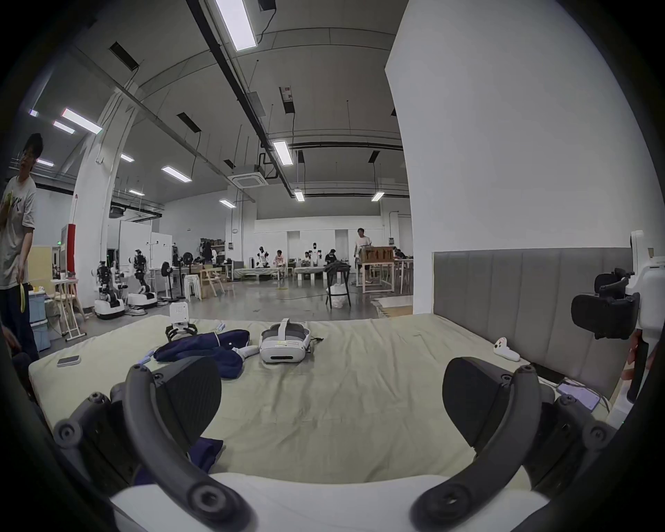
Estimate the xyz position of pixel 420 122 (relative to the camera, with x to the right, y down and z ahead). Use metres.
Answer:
(0.679, -1.119, 1.160)

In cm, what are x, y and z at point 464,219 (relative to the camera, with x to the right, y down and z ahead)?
(69.9, -25.3, 87.4)

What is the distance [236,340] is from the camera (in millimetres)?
713

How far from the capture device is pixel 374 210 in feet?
22.965

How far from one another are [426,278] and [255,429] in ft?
4.648

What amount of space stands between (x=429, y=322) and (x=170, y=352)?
1.201 meters

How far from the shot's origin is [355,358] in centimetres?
65.2

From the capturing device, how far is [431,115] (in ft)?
3.248

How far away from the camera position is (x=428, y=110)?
1001 millimetres

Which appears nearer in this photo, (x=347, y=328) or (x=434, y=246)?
(x=347, y=328)

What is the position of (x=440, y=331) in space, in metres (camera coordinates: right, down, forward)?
(0.509, 0.309, 0.813)

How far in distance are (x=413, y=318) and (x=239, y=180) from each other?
242.23 inches

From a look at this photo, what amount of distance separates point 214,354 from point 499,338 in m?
1.074

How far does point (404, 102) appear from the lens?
4.366ft

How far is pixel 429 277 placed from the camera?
1332 mm

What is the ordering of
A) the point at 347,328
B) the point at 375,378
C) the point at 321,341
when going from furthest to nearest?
the point at 347,328, the point at 321,341, the point at 375,378

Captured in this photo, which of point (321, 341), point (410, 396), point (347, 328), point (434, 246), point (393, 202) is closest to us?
point (410, 396)

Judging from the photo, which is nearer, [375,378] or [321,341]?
[375,378]

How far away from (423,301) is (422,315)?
1.221 feet

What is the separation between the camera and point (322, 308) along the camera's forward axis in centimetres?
339.5

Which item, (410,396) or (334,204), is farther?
(334,204)

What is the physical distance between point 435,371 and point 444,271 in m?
0.659

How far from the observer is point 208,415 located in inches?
2.56
